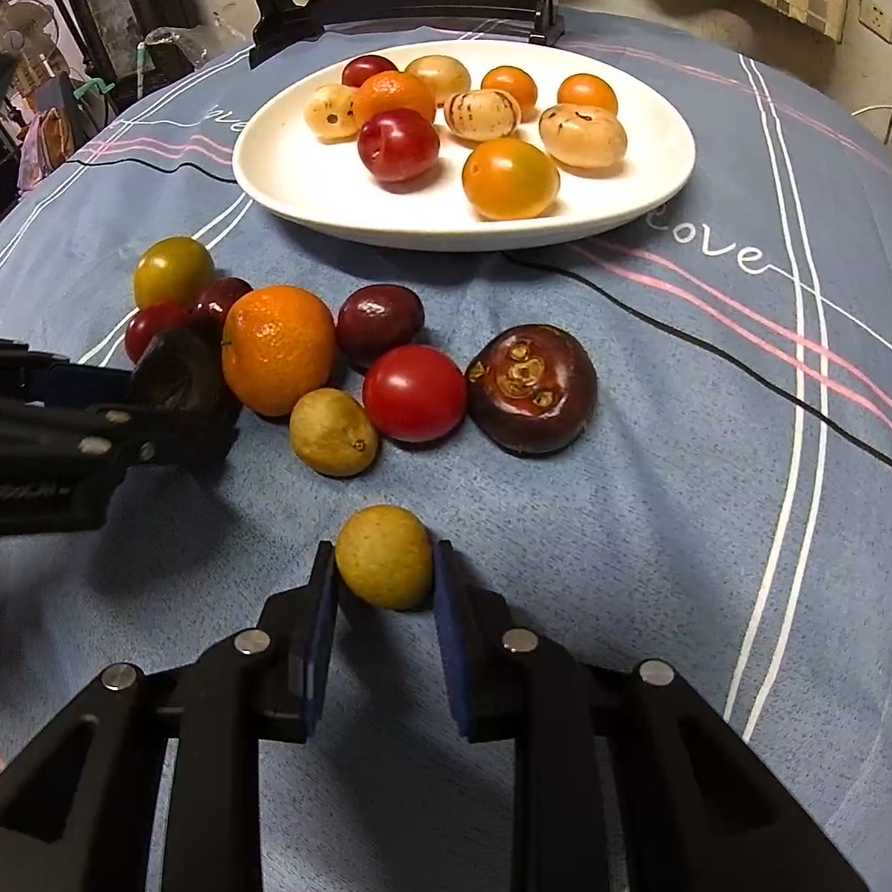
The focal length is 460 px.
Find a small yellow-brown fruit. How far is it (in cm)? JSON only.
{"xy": [384, 557], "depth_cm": 10.7}
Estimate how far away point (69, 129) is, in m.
1.18
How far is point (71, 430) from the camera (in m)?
0.09
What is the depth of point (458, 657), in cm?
7.7
